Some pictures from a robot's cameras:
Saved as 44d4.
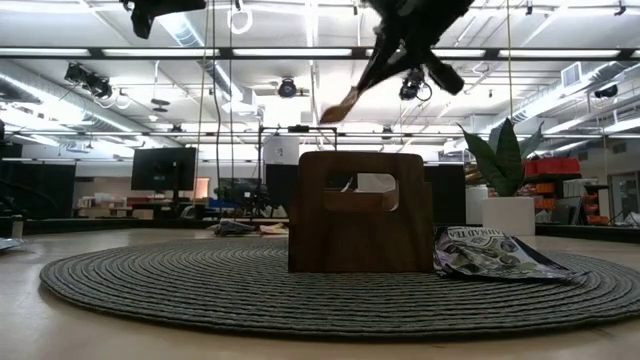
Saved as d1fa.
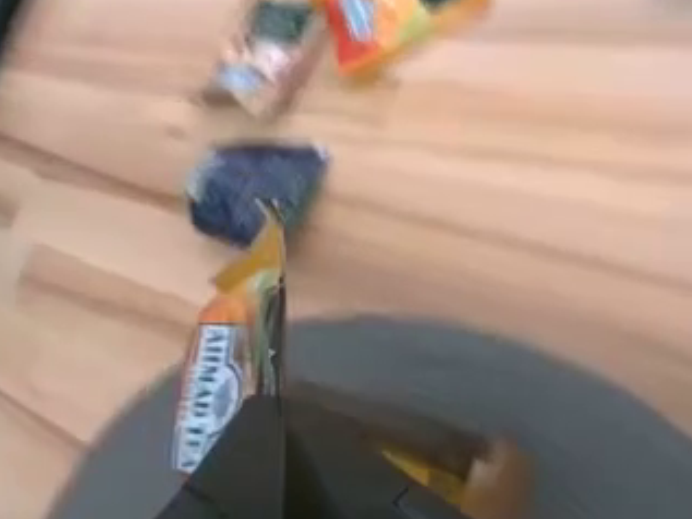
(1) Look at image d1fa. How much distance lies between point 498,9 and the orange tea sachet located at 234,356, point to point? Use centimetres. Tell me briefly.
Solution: Looks like 26.4 centimeters.
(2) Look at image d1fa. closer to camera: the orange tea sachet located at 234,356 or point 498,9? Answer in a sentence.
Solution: It's the orange tea sachet located at 234,356.
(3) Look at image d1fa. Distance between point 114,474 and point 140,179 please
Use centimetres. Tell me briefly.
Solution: About 17.2 centimeters, straight-line.
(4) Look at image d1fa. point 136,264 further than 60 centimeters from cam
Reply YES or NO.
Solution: NO
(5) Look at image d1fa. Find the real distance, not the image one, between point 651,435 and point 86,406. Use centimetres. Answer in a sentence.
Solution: My estimate is 26.9 centimeters.
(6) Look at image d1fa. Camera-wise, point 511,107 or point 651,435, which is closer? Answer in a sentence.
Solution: That would be point 651,435.
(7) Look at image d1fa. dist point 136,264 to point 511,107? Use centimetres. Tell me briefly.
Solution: Approximately 20.8 centimeters.
